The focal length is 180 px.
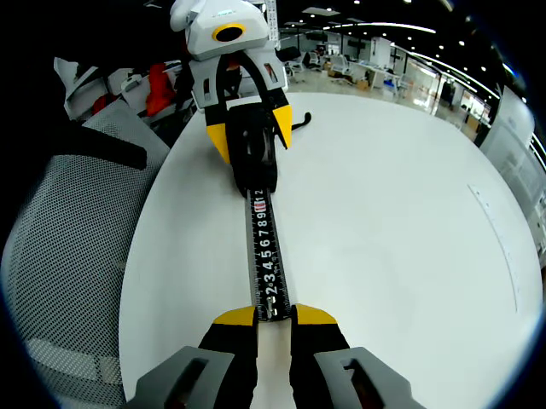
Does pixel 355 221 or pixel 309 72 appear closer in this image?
pixel 355 221

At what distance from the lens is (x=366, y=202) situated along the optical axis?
0.18 m

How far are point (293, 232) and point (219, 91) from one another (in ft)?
0.55

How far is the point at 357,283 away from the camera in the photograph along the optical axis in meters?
0.13

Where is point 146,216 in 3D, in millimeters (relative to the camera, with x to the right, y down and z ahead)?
(-165, 0, 190)

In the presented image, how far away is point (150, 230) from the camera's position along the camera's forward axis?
0.18 meters

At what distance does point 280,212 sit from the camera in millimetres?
181

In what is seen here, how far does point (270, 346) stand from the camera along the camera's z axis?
0.358 feet

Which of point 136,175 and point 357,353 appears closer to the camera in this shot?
point 357,353

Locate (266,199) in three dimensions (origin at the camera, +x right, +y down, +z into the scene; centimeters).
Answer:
(-0.8, -1.7, 17.7)

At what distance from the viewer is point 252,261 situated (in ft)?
0.47

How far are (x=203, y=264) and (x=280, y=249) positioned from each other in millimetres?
71

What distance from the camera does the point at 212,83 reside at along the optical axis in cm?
14.5

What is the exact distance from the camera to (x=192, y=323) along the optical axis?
0.12 metres

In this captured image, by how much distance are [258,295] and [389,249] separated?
0.13 meters

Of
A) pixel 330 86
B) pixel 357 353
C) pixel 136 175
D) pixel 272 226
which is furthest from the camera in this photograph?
pixel 330 86

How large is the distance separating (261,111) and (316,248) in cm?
14.3
